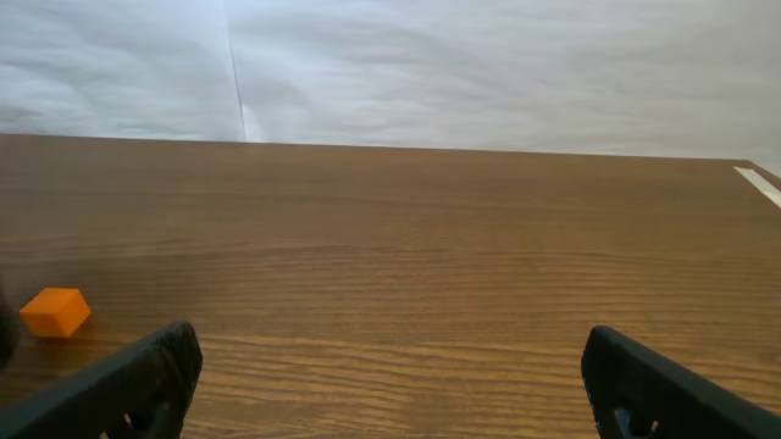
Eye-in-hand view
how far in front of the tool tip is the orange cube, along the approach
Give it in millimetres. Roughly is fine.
150 millimeters
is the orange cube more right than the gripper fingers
No
